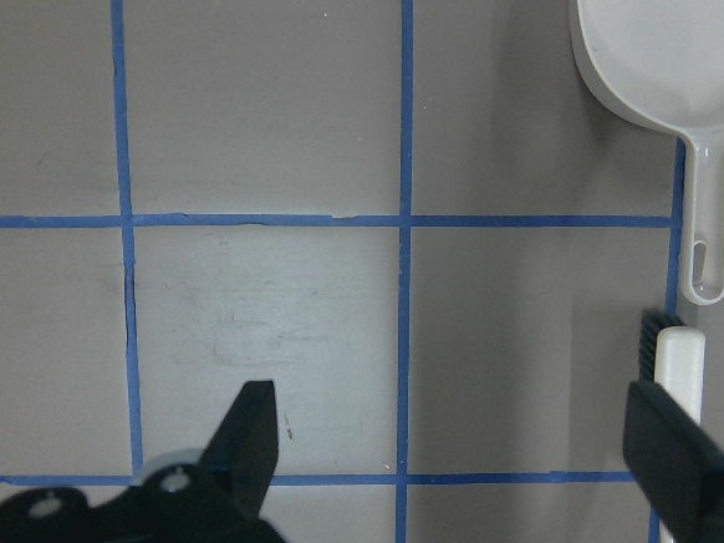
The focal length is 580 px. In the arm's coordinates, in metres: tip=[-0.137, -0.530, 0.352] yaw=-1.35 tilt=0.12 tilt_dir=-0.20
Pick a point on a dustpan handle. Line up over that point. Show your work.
Dustpan handle: pixel (705, 194)
Going straight down, the gripper lands at: (410, 262)
Error right in the picture ~ 0.219 m
Error up in the picture ~ 0.054 m
Picture right, in the arm's axes = (cos(yaw), sin(yaw)) = (cos(-1.35), sin(-1.35)) = (0.219, -0.976)
Picture up, in the arm's axes = (-sin(yaw), cos(yaw)) = (0.976, 0.219)
Move = error right * picture right + error up * picture up = 0.219 * (0.219, -0.976) + 0.054 * (0.976, 0.219) = (0.101, -0.202) m
Target = tip + move = (-0.137, -0.530) + (0.101, -0.202) = (-0.036, -0.732) m
Distance to move = sqrt(0.101**2 + (-0.202)**2) = 0.226 m
Lined up before the move (within 0.02 m)? 0.226 >= 0.02, so no
